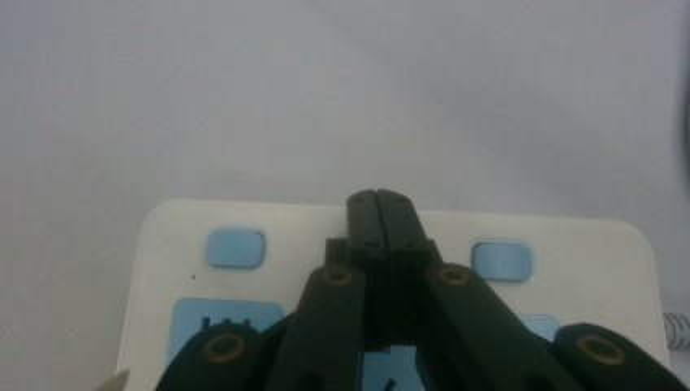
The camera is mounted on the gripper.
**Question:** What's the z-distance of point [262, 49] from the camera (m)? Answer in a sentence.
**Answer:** The distance from the camera to point [262, 49] is 0.162 m.

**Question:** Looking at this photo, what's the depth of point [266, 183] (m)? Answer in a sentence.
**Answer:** Seen from the camera, point [266, 183] lies at a depth of 0.149 m.

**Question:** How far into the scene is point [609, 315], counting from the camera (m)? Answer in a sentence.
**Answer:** The distance from the camera to point [609, 315] is 0.108 m.

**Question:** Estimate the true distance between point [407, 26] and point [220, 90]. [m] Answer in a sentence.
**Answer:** Measured in 3D, the distance from point [407, 26] to point [220, 90] is 0.091 m.

